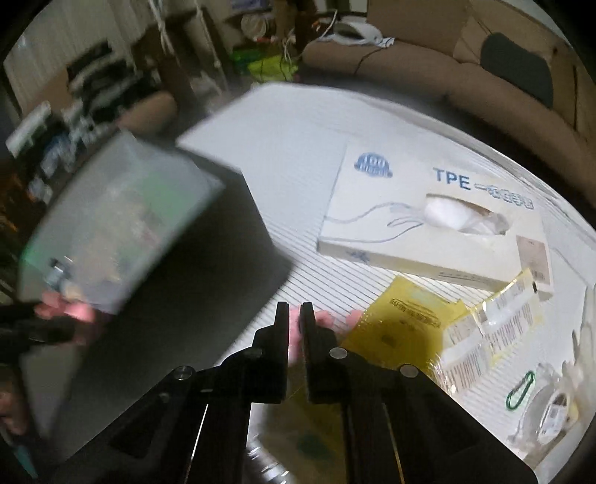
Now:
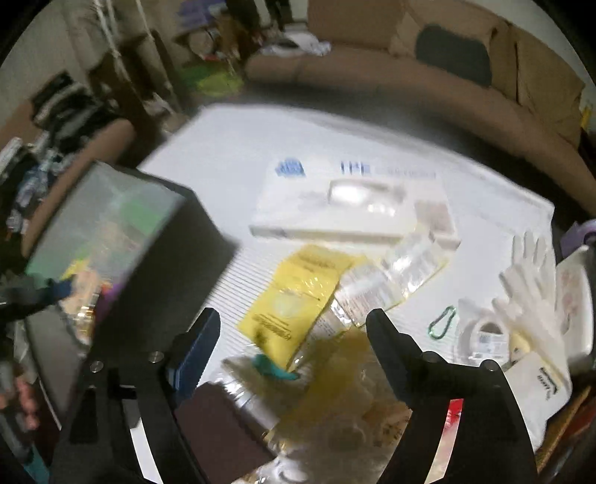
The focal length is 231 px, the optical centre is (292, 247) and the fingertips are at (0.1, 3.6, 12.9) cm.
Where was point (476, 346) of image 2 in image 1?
[545, 421]
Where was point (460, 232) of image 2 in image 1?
[554, 282]
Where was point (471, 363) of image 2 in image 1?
[534, 439]
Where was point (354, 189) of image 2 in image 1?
[452, 207]
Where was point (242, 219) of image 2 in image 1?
[306, 228]
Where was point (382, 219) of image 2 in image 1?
[483, 254]
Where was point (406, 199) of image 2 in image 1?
[509, 232]
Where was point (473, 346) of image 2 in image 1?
[543, 421]
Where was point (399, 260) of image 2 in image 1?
[498, 311]
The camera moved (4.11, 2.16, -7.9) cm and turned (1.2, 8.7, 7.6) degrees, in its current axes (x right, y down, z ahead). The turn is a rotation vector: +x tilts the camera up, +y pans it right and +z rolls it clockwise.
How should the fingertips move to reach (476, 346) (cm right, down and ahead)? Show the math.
Same point in image 1: (545, 421)
Lens distortion: too large to triangulate
Depth ≈ 15.8 cm
Right of the camera ≈ 18.3 cm
Down from the camera ≈ 9.8 cm
Offset = (right, down, depth) − fingertips = (18.3, 9.8, 15.8) − (0.1, 3.6, 12.9) = (18.2, 6.2, 2.9) cm
Would closing now pinch that exact spot? no
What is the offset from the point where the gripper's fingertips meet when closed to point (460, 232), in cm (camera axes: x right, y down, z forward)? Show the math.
Same point in image 1: (554, 282)
Lens distortion: too large to triangulate
Depth ≈ 24.7 cm
Right of the camera ≈ 22.5 cm
Down from the camera ≈ -2.1 cm
Offset = (right, down, depth) − fingertips = (22.5, -2.1, 24.7) − (0.1, 3.6, 12.9) = (22.4, -5.7, 11.8) cm
Would closing now pinch that exact spot? no
